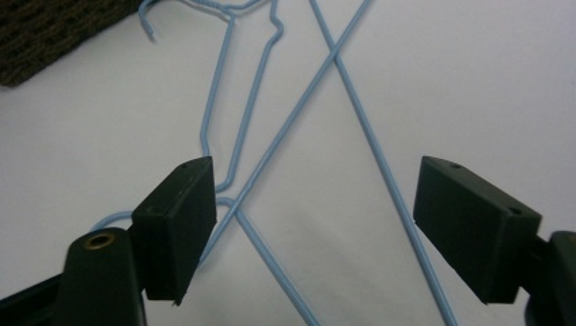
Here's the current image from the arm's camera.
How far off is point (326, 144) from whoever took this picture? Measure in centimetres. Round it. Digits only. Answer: 20
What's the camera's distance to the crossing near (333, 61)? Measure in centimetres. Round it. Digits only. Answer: 23
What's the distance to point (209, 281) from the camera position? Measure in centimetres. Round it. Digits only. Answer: 17
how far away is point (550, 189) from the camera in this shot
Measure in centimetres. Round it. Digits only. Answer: 17
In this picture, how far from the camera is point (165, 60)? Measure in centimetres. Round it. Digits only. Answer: 25
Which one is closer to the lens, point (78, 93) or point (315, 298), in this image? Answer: point (315, 298)
